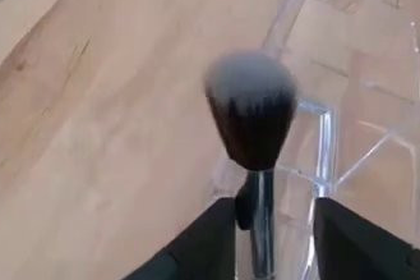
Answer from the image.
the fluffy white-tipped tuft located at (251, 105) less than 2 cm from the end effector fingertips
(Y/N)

N

